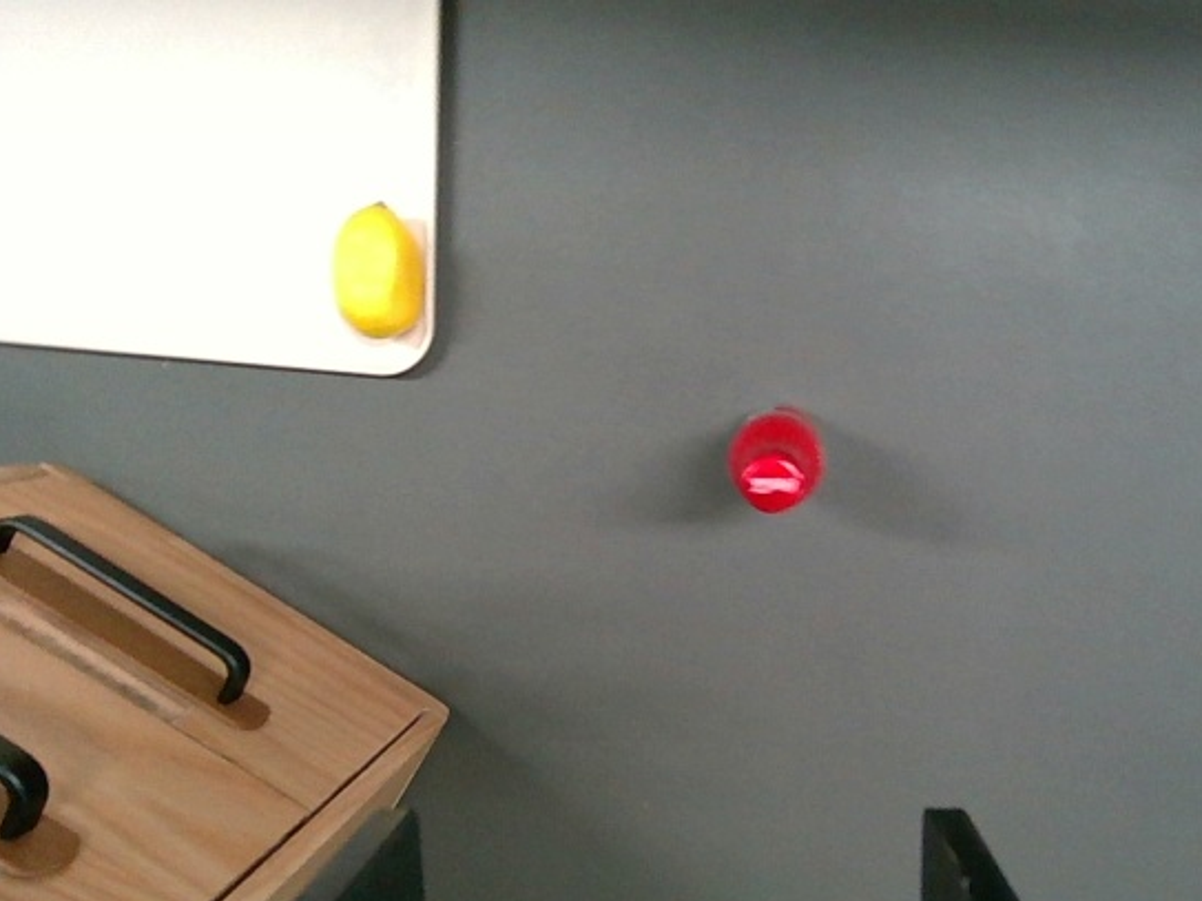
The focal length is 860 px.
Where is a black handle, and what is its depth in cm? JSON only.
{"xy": [21, 773], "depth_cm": 34.6}
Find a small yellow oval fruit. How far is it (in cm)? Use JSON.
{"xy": [379, 271], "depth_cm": 52.4}
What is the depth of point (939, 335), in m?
0.555
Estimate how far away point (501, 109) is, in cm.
54.4
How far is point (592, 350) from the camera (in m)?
0.572
